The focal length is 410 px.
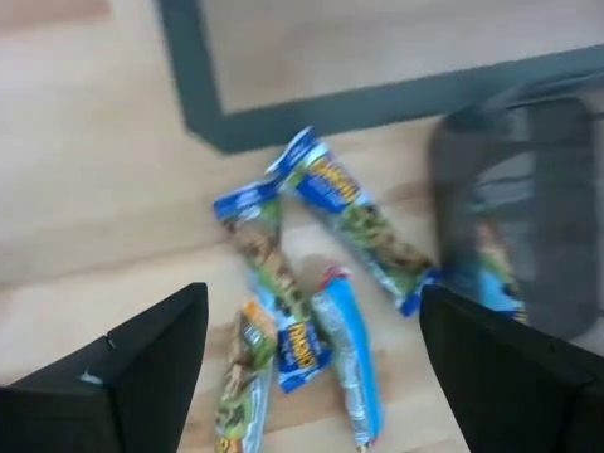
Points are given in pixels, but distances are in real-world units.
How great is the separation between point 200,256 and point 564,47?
27.1 cm

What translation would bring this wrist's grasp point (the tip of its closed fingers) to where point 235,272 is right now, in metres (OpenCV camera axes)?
(-0.046, 0.009, 0.150)

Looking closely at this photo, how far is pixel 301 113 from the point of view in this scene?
25.1 centimetres

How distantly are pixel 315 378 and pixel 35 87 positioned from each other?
0.826 feet

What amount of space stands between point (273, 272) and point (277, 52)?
13.1 centimetres

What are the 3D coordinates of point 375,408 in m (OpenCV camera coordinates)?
(0.048, 0.119, 0.267)

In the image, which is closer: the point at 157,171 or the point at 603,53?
the point at 157,171

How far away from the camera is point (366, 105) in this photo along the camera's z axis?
0.26m

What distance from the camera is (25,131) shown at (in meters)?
0.23

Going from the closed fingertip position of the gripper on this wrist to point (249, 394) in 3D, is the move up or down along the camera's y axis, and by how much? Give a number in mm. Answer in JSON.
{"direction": "down", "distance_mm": 86}

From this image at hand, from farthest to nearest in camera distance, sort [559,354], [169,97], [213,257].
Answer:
1. [213,257]
2. [169,97]
3. [559,354]

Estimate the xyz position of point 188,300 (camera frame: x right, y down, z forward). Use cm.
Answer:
(-2.6, 1.7, 9.2)

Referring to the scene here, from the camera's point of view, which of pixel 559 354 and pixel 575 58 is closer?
pixel 559 354

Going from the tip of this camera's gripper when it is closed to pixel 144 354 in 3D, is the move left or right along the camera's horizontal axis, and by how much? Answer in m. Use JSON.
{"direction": "left", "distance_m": 0.030}

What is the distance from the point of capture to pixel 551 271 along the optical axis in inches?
11.76

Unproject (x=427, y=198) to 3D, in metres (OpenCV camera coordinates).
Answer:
(0.082, -0.019, 0.275)

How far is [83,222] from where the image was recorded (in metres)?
0.24

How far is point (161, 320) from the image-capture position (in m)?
0.08

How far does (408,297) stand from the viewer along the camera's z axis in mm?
262

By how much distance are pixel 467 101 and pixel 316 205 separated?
122 mm

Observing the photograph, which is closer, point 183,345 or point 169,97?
point 183,345

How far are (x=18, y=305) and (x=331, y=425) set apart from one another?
224mm

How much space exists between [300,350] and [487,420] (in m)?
0.18

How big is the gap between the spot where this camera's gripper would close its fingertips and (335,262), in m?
0.16

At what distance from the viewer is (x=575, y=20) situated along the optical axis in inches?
10.73

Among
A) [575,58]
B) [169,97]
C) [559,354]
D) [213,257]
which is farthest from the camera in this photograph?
[575,58]

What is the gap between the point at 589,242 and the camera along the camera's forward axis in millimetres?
301
